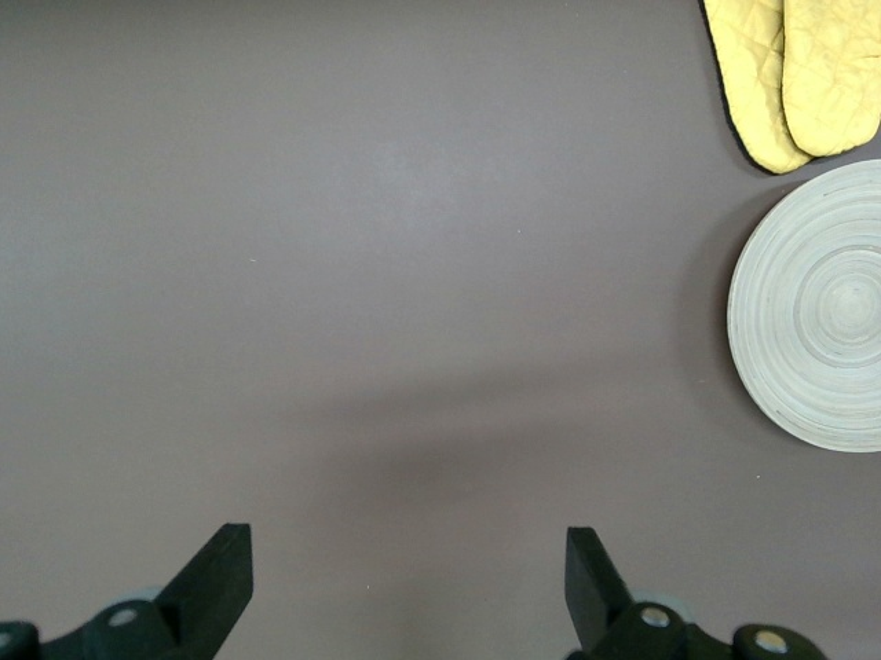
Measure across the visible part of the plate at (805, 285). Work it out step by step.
Actual span ≈ 26.8 cm
Edge pixels: (804, 184), (804, 439)
Span in pixels = 439 - 184 = 255 px
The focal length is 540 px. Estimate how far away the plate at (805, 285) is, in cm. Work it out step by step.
Depth = focal length * actual span / span in pixels = 540 * 26.8 / 255 = 56.8 cm
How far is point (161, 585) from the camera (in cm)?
60.4
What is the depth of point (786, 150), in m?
0.536
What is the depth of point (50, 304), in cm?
56.1
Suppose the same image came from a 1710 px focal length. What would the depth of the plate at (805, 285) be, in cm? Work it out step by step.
Depth = focal length * actual span / span in pixels = 1710 * 26.8 / 255 = 179.7 cm
